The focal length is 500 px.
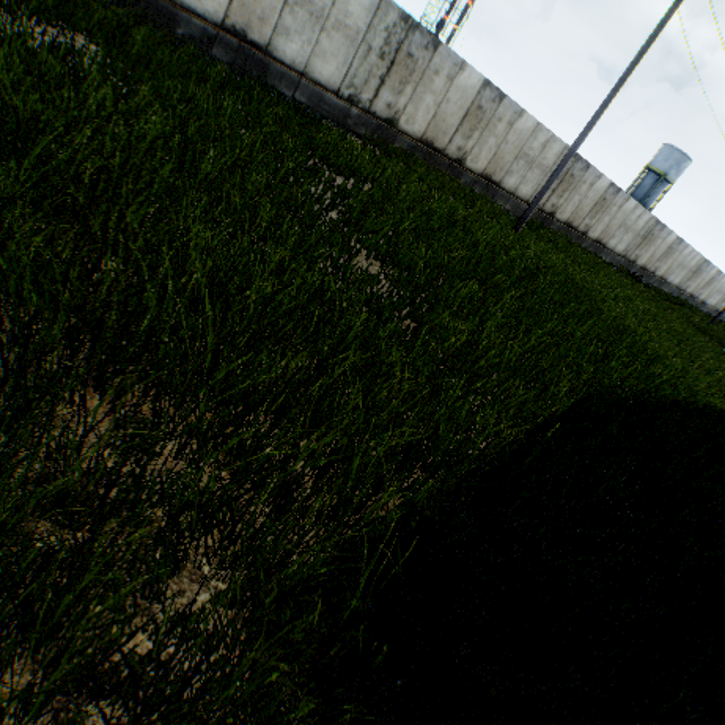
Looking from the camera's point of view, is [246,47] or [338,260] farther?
[246,47]

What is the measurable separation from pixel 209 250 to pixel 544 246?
602 inches

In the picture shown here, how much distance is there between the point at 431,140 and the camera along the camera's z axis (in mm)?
17746

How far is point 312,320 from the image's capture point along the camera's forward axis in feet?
15.5

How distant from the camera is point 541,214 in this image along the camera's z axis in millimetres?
23309

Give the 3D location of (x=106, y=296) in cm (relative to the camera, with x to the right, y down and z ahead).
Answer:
(-159, -43, 335)

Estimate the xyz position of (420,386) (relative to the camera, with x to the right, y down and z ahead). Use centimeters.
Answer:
(59, 22, 488)

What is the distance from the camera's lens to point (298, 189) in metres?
7.61

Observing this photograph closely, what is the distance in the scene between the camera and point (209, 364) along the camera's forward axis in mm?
3433

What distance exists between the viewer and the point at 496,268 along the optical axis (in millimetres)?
10961

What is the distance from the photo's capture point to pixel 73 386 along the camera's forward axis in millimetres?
2682

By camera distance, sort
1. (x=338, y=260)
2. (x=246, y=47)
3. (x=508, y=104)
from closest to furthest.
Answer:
(x=338, y=260) < (x=246, y=47) < (x=508, y=104)

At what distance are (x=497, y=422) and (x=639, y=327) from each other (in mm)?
11092

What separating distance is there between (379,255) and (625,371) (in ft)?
16.6

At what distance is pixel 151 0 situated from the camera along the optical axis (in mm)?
11860

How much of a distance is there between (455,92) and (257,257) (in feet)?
49.3

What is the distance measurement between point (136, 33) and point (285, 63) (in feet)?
17.0

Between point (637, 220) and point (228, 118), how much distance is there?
26999 mm

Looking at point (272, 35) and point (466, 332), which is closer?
point (466, 332)

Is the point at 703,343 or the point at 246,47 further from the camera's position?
the point at 703,343

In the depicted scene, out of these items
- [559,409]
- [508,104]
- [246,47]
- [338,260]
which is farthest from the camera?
[508,104]

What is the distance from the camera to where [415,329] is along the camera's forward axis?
5923mm

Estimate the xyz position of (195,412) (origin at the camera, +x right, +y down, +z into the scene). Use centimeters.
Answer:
(-101, 30, 324)
